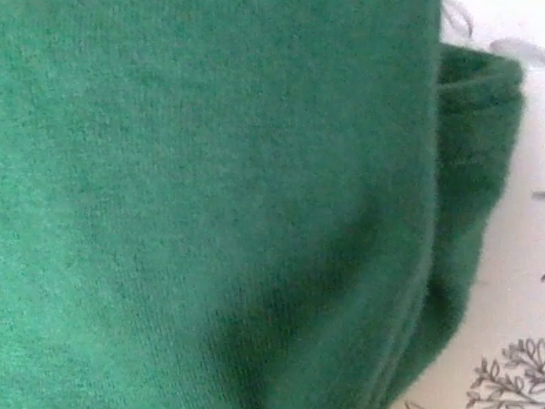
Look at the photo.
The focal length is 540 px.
For the surface at (32, 340) and the surface at (494, 270), how much farther from the camera is the first (m)? Roughly is fine. Answer: Along the viewing axis, the surface at (32, 340) lies beyond the surface at (494, 270) by 0.02 m.
For the log: distance between the surface at (494, 270) and the surface at (39, 26) (m)? Roughly is fine. Answer: The Euclidean distance from the surface at (494, 270) to the surface at (39, 26) measures 0.08 m.
how far away is the surface at (32, 340) from the surface at (156, 160)
(in m) Roughly is fine. Answer: Going straight from the surface at (156, 160) to the surface at (32, 340) covers 0.05 m.
